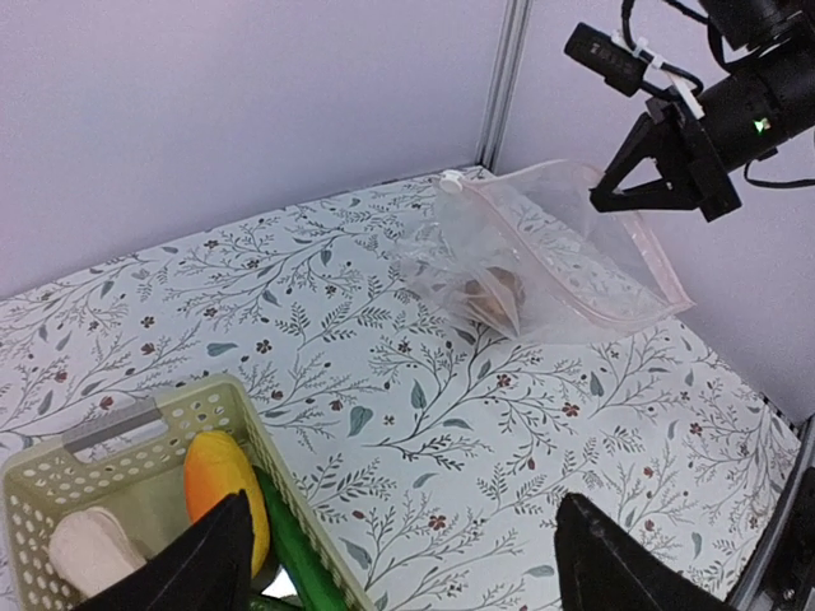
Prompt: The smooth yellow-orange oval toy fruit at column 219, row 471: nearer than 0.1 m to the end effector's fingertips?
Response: No.

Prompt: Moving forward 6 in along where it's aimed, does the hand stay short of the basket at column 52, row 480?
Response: No.

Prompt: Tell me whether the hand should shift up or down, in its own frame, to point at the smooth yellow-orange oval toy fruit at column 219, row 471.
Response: It's down.

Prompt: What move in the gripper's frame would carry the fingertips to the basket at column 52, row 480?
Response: Go 0.27 m left, 0.14 m down and 0.09 m forward.

